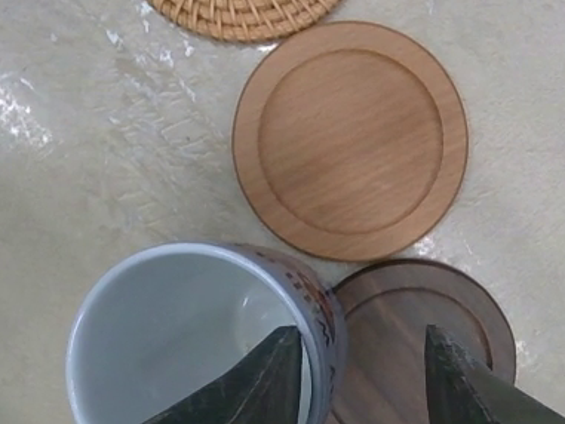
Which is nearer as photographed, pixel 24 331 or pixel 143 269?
pixel 143 269

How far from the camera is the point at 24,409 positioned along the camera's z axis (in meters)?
0.247

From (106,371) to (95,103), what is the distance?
4.40 inches

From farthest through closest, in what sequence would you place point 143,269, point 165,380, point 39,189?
1. point 39,189
2. point 165,380
3. point 143,269

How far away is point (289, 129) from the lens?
22.5 cm

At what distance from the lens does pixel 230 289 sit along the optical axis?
0.221 meters

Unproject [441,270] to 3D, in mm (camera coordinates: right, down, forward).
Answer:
(63, 23, 224)

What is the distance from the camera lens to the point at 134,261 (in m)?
0.153

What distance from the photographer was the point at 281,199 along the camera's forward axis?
227 millimetres

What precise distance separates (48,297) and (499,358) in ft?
0.596

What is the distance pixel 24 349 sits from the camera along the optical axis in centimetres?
24.5

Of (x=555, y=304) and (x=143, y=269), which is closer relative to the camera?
(x=143, y=269)

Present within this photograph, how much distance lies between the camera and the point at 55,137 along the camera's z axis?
0.238m

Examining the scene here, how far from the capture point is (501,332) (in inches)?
8.78

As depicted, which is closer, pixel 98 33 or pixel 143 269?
pixel 143 269

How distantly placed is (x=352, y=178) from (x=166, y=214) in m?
0.073

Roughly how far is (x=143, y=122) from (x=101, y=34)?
0.034m

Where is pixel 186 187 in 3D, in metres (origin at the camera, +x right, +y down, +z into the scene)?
(-0.036, -0.009, 0.235)

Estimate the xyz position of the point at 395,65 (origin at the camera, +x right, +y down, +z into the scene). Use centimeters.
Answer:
(4.2, -5.4, 22.0)

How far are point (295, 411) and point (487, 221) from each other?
133 mm

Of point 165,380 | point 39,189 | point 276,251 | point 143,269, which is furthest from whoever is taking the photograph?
point 39,189

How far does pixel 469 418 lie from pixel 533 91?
0.177 meters

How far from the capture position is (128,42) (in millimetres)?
233
